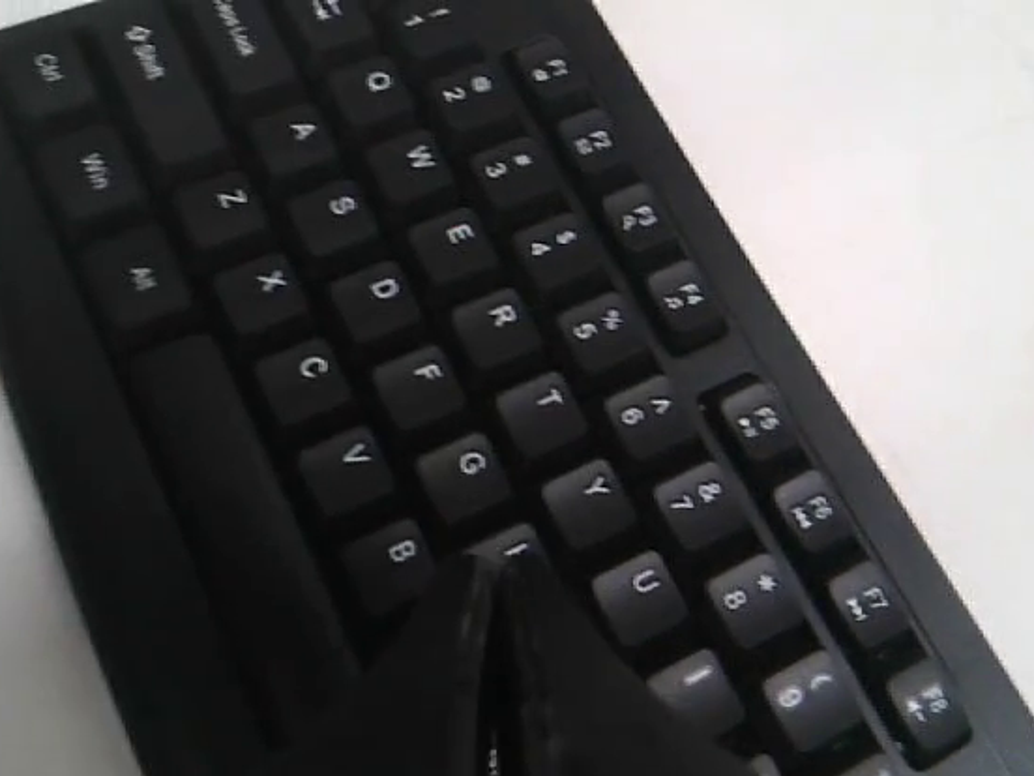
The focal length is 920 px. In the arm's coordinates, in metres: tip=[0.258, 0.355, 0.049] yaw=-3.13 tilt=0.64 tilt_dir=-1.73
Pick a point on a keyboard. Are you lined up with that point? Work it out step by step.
Keyboard: at (366, 291)
Spot straight below the gripper: (451, 670)
Offset right in the picture ≈ -0.018 m
Offset up in the picture ≈ 0.070 m
Picture right, in the arm's axes = (cos(yaw), sin(yaw)) = (cos(-3.13), sin(-3.13)) = (-1.000, -0.012)
Picture up, in the arm's axes = (-sin(yaw), cos(yaw)) = (0.012, -1.000)
Move = offset right × picture right + offset up × picture up = -0.018 × (-1.000, -0.012) + 0.070 × (0.012, -1.000) = (0.019, -0.070) m
New position = tip + move = (0.258, 0.355) + (0.019, -0.070) = (0.277, 0.285) m
Length of the move = √(0.019² + (-0.070)²) = 0.073 m
Lined up (within 0.02 m)? 0.073 ≥ 0.02, so no
